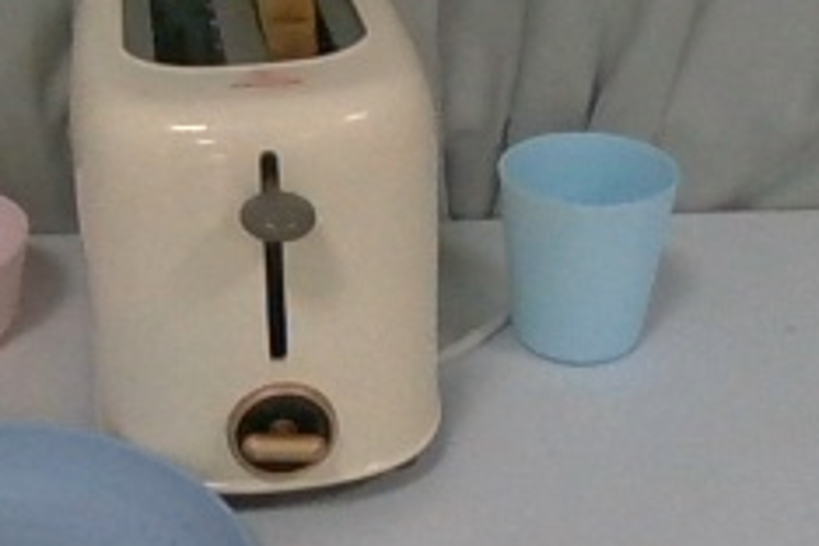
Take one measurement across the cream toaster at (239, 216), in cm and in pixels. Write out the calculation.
Physical size ≈ 12.5 cm
Edges: (83, 218), (436, 214)
Size in pixels = √((436 - 83)² + (218 - 214)²) = 353 px
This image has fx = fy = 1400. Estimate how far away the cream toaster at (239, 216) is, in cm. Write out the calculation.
Distance = focal length × physical size / size in pixels = 1400 × 12.5 / 353 = 49.6 cm
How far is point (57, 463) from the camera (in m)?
0.534
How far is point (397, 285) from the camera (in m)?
0.494
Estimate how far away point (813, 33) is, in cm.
67.5
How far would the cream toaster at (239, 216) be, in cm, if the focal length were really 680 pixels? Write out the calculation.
Distance = focal length × physical size / size in pixels = 680 × 12.5 / 353 = 24.1 cm
